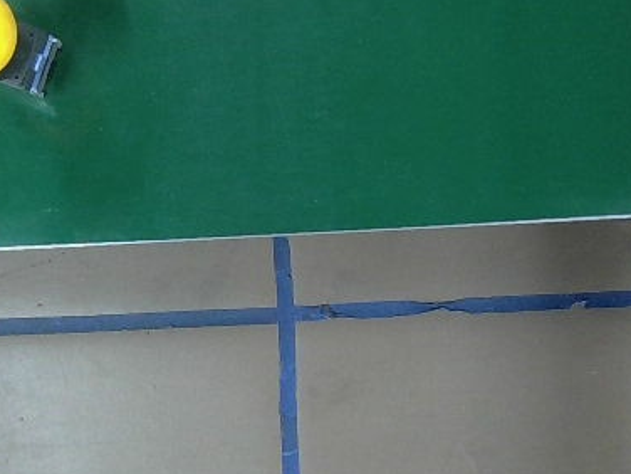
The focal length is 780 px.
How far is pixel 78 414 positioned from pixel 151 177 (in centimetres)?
16.7

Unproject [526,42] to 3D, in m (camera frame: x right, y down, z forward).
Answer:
(0.106, -0.098, 0.407)

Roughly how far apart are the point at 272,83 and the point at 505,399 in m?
0.24

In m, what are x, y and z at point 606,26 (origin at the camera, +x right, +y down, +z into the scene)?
(0.147, -0.107, 0.410)

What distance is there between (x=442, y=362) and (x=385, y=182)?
0.14 metres

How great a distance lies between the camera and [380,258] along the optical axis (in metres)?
0.47

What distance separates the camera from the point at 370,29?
40.2cm

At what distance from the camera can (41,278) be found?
1.516ft

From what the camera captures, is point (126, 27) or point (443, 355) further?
point (443, 355)

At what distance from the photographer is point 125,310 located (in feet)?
1.53

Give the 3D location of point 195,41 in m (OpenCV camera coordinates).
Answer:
(-0.061, -0.098, 0.397)

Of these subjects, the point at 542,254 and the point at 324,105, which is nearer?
the point at 324,105

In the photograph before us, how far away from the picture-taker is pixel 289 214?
397 mm

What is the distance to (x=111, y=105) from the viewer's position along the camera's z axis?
1.294ft

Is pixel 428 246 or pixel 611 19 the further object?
pixel 428 246

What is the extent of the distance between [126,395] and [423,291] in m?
0.19

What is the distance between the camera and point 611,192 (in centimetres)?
40.7

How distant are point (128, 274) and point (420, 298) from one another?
0.18 metres

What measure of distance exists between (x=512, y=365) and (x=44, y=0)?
1.101ft

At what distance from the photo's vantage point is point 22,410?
0.46 m

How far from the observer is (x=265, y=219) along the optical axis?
39.7 centimetres
